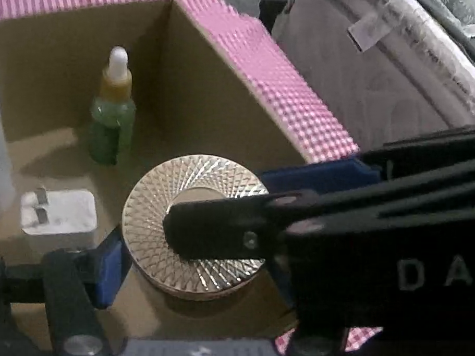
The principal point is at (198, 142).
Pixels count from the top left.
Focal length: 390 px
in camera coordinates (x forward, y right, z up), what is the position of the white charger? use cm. (20.9, -7.9, -4.3)
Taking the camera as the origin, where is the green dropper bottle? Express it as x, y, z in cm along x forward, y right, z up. (26.3, -6.0, 1.9)
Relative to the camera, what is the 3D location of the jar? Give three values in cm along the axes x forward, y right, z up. (13.4, -1.6, -3.0)
